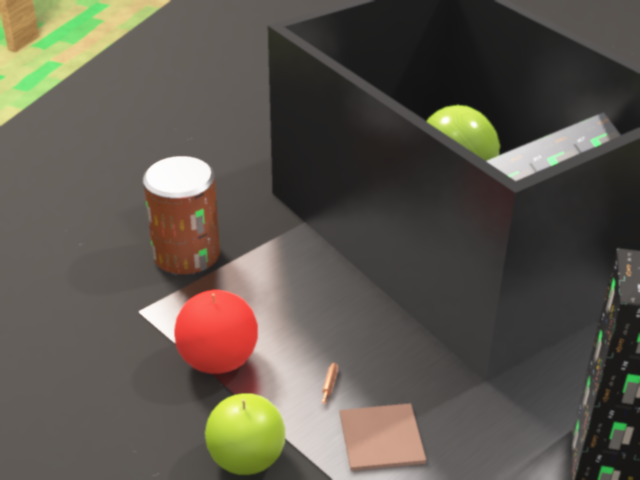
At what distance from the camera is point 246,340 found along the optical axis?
2.961 ft

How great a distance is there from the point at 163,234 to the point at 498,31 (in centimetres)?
44.5

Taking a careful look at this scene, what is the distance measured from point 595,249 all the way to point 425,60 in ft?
1.245

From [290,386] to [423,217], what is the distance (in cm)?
20.4

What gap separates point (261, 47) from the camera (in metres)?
1.489

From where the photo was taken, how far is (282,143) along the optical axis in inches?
43.61

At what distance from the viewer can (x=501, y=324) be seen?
0.891 m

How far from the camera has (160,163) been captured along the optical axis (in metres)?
1.030

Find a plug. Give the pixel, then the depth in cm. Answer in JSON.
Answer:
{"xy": [329, 381], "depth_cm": 91.5}

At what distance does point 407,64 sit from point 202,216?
1.114ft

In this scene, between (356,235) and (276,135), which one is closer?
(356,235)

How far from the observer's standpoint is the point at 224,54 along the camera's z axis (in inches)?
57.87

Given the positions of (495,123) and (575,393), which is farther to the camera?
(495,123)

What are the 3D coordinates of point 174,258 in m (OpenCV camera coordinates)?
(-0.156, 0.020, 1.036)

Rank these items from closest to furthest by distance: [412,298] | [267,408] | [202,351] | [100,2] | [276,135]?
[267,408], [202,351], [412,298], [276,135], [100,2]

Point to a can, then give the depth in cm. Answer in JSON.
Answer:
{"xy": [182, 215], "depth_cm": 100.1}

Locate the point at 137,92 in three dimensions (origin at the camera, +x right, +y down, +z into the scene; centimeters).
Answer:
(-25.9, -20.9, 137.5)

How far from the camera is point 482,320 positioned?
898 mm

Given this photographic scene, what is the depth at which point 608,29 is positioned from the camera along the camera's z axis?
154.8cm
